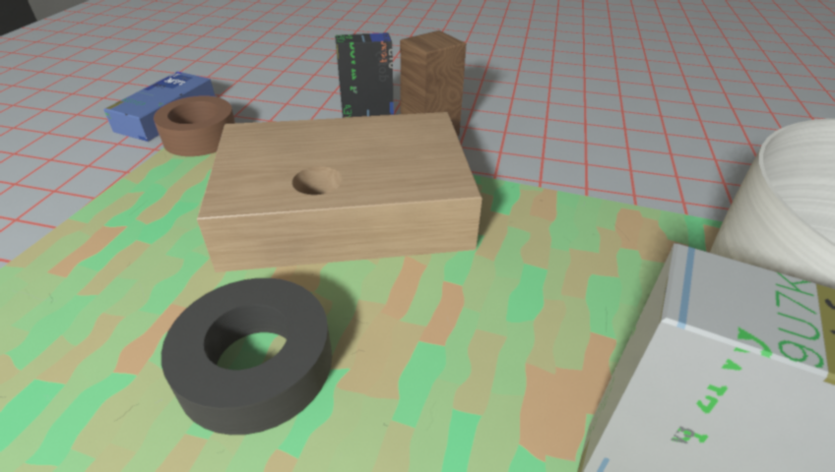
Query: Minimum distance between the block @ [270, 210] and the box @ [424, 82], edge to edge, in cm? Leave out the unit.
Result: 1.7
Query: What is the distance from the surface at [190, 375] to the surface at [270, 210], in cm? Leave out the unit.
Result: 8.0
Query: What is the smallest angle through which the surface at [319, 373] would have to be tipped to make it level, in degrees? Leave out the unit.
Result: 90
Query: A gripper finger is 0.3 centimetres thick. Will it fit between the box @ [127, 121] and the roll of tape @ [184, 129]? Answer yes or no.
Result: yes
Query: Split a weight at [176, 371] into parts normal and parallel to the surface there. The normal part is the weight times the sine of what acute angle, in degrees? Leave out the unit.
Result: 90
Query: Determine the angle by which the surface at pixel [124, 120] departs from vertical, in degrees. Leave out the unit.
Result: 1
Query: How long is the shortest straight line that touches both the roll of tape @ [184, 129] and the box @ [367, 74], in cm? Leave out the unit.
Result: 7.2
